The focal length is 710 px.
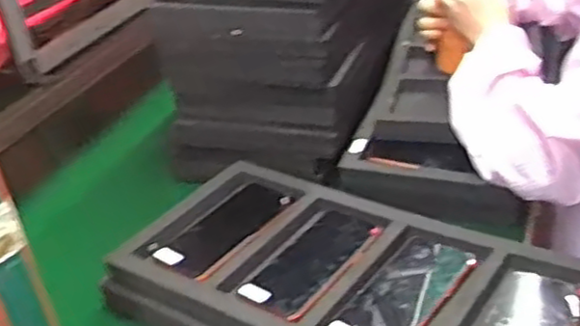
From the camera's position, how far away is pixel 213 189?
895 millimetres

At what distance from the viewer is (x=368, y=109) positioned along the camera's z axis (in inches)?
39.45

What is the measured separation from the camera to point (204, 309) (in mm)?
691

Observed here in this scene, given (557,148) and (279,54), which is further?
(279,54)

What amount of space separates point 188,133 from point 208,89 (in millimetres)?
76

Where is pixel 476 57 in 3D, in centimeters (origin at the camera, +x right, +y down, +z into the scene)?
(24.5, -13.9, 92.1)

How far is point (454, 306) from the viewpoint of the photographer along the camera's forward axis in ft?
2.18

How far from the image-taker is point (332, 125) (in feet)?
2.91

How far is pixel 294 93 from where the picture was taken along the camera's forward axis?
0.88m

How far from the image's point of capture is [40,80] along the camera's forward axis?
4.627 feet

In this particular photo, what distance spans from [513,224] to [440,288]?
0.690 feet

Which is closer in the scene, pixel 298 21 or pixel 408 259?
pixel 408 259

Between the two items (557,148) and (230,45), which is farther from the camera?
(230,45)

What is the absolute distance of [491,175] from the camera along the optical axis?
0.81 meters

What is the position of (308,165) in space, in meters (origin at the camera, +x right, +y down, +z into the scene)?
(0.025, 0.003, 0.924)

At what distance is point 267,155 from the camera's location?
944 mm

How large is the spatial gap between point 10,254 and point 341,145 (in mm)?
456

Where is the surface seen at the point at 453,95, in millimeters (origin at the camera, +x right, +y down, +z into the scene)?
(212, -88, 911)

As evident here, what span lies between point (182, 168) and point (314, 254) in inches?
12.84

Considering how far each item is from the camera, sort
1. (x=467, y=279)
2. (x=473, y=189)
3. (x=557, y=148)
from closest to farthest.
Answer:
(x=467, y=279) → (x=557, y=148) → (x=473, y=189)

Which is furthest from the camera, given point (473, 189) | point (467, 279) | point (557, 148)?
point (473, 189)

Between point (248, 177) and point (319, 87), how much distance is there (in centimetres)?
14.3

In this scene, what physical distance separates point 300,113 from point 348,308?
0.937ft
